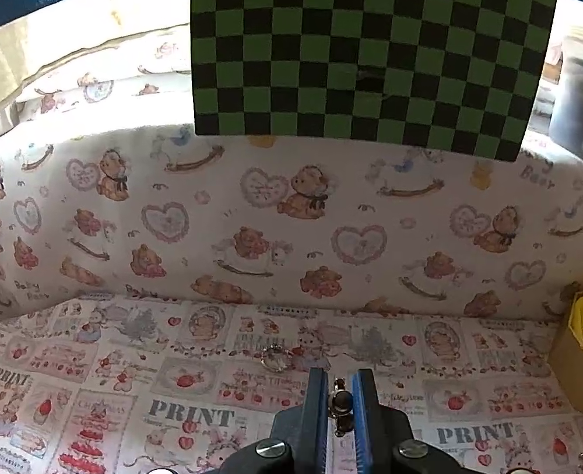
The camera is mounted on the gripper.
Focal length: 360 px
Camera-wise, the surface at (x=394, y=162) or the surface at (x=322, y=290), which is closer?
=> the surface at (x=394, y=162)
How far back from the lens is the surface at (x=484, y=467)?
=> approximately 151 mm
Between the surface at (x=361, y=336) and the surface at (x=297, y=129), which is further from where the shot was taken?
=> the surface at (x=361, y=336)
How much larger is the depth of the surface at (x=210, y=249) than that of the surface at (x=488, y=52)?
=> approximately 108 mm
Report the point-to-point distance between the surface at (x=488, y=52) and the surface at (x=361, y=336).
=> approximately 197 mm
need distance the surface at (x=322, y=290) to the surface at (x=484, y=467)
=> approximately 163 mm
